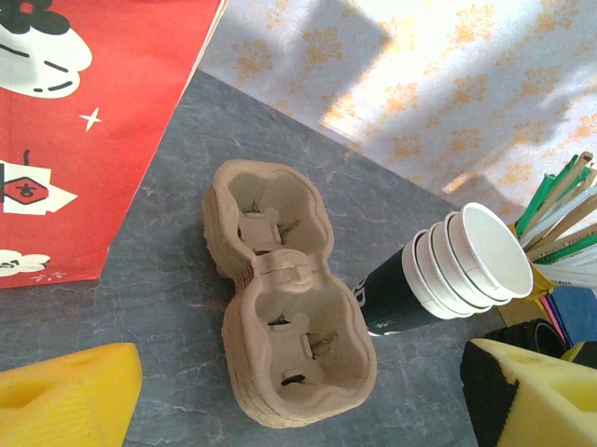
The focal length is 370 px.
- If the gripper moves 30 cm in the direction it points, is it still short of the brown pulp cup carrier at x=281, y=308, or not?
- No.
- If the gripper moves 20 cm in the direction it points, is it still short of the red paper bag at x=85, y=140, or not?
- No.
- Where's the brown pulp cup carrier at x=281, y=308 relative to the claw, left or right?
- Left.
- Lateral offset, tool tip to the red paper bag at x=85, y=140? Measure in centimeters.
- Left by 8.9 cm.
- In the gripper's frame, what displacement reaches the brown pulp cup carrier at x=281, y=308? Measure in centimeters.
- Left by 1.4 cm, down by 11.6 cm and forward by 16.5 cm.
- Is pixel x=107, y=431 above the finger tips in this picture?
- No.
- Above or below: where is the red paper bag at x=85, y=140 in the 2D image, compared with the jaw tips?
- Above.
